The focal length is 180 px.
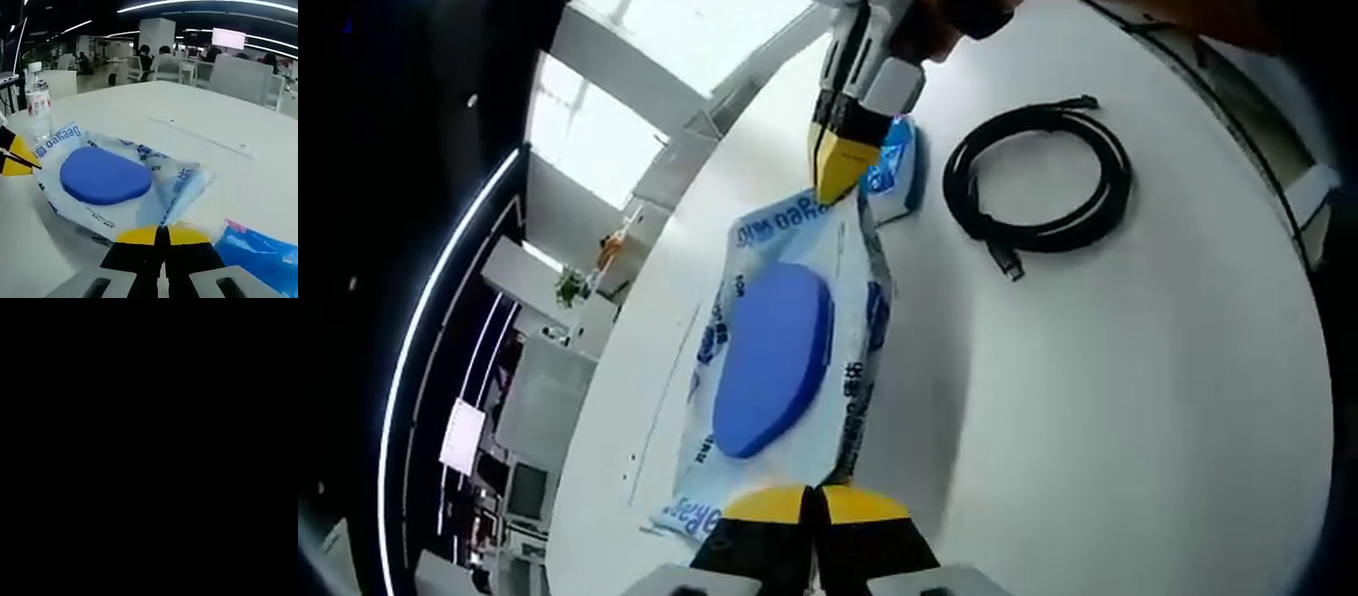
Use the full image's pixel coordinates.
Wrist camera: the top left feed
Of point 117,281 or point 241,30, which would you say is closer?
point 117,281

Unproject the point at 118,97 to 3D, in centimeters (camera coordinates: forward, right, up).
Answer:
(69.7, -12.4, 21.1)

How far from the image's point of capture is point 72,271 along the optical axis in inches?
5.38

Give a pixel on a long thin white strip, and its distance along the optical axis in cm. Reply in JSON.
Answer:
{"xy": [206, 138], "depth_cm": 39.9}

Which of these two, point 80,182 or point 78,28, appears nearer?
point 80,182

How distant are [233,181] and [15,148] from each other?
1.051 ft

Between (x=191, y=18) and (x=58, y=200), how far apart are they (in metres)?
5.687

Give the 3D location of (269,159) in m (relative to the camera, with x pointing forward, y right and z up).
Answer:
(0.325, 0.266, -0.024)

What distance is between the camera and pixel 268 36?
3.295m

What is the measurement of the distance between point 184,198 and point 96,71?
217.65 inches

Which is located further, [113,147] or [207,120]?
[207,120]

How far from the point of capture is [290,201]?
0.214m

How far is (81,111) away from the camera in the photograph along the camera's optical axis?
0.537 metres

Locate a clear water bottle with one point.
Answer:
(38, 104)

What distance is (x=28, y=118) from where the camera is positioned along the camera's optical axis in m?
0.498

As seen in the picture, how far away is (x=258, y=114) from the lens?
624 millimetres

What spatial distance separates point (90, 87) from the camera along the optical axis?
406.2 cm

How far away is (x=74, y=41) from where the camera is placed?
14.333 feet

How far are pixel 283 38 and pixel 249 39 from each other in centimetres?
107.5
